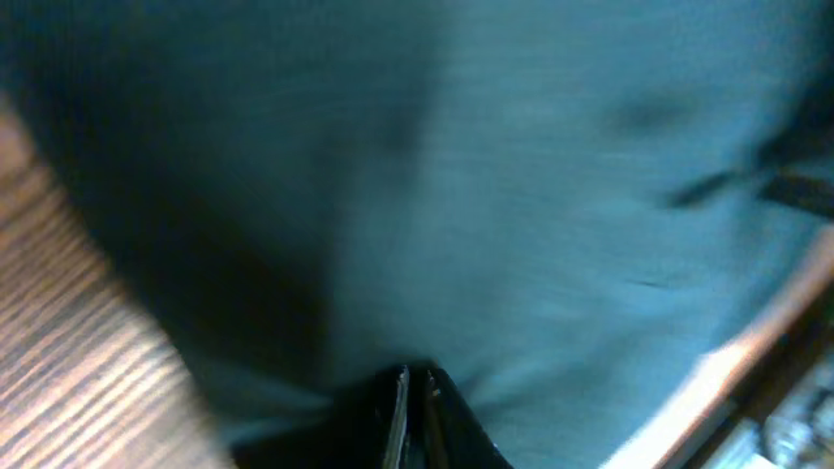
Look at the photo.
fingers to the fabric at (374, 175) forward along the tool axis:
3.8 centimeters
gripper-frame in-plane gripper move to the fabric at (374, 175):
1.1 centimeters left / 3.7 centimeters up
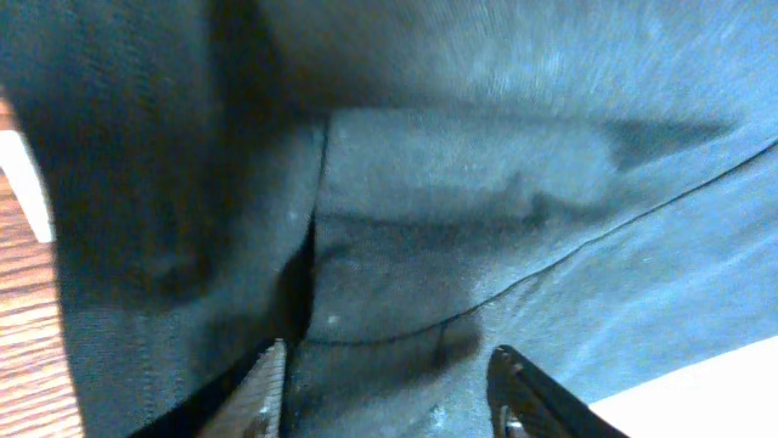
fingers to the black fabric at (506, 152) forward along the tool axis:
5.4 centimeters
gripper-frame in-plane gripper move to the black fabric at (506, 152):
3.8 centimeters right / 3.5 centimeters up
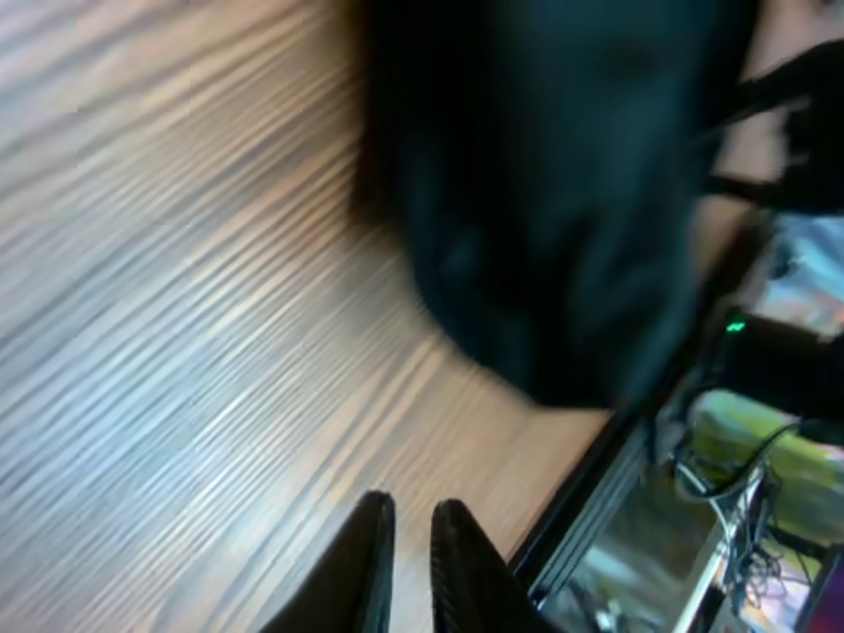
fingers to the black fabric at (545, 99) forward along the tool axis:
9.2 centimeters
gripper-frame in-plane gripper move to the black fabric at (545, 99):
3.5 centimeters right / 5.8 centimeters up
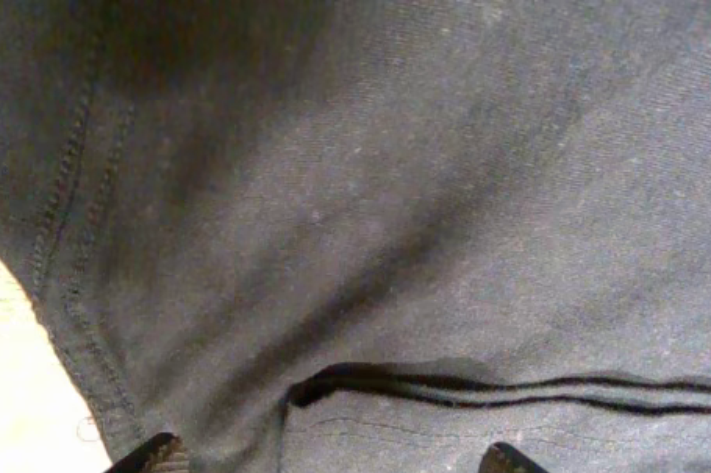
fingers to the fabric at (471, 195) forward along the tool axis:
3.7 centimeters
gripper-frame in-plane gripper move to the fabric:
3.0 centimeters right / 4.0 centimeters up
